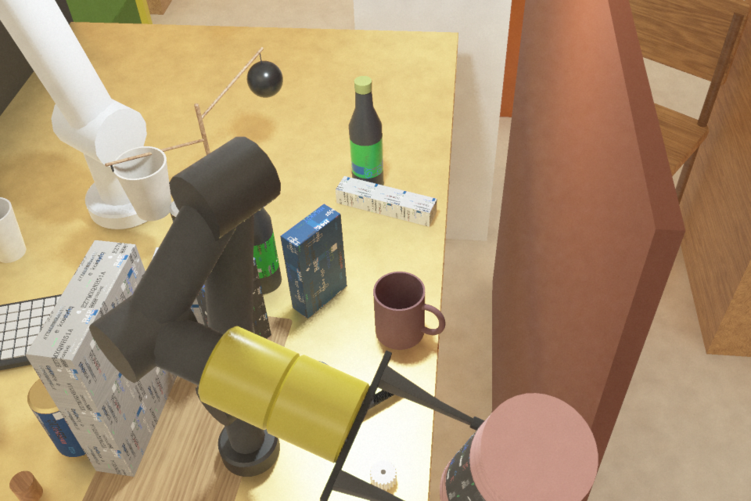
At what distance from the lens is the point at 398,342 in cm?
116.8

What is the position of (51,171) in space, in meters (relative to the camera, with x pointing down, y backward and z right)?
(-0.156, -1.512, -0.645)

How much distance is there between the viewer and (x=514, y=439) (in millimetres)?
489

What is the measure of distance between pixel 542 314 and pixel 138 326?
2.182ft

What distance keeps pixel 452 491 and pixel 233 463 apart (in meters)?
0.505

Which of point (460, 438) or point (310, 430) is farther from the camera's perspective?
point (460, 438)

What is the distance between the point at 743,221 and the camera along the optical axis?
2.018m

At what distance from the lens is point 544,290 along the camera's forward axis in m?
1.112

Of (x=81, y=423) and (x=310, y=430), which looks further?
(x=81, y=423)

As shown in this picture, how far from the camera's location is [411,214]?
1362 millimetres

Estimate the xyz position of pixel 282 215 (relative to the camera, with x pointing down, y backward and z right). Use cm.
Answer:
(-6.4, -140.2, -17.2)

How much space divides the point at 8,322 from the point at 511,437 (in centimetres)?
99.7

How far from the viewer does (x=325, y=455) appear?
2.018 feet

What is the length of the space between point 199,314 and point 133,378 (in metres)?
0.534

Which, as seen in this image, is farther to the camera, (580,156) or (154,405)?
(154,405)

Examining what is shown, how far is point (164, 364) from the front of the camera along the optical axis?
638 mm

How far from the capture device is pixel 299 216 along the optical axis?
1399 millimetres

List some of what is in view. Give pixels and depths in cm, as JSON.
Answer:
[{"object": "box", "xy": [85, 373], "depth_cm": 88.5}]
